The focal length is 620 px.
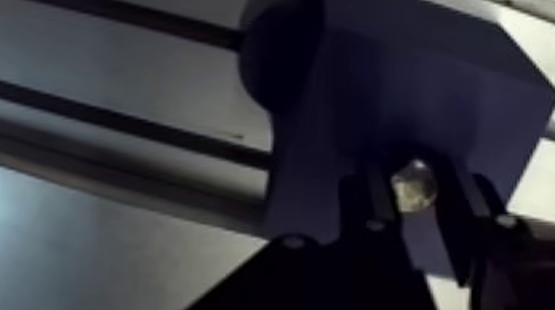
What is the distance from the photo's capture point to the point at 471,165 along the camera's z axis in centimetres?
18.3

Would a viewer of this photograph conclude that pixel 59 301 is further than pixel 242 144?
Yes

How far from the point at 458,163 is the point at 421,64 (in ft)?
0.099

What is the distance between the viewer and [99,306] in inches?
11.92

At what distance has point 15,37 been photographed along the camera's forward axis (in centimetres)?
24.4

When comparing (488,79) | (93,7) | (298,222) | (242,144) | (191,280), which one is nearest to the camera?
(488,79)

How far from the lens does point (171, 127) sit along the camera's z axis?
267 mm

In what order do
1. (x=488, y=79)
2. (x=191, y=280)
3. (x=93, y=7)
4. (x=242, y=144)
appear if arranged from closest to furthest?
(x=488, y=79) → (x=93, y=7) → (x=242, y=144) → (x=191, y=280)

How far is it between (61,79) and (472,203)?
182 millimetres

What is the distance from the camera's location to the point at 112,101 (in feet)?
0.841

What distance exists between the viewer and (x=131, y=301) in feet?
0.981

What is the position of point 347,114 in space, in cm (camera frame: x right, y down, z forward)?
(2.0, -1.2, 17.7)

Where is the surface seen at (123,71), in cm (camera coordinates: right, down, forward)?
(-6.4, -3.5, 24.9)

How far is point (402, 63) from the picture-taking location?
0.168 meters

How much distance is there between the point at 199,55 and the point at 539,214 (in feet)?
0.570

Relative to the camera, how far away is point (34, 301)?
30.5 centimetres

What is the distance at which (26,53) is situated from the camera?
0.248 m

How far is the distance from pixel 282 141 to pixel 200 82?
7.1 centimetres

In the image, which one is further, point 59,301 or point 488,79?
point 59,301

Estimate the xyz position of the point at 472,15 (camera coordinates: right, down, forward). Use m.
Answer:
(0.076, -0.054, 0.227)

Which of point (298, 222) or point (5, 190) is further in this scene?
point (5, 190)

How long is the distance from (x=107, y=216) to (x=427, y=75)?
0.543 feet

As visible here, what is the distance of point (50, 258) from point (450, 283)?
19.7 centimetres
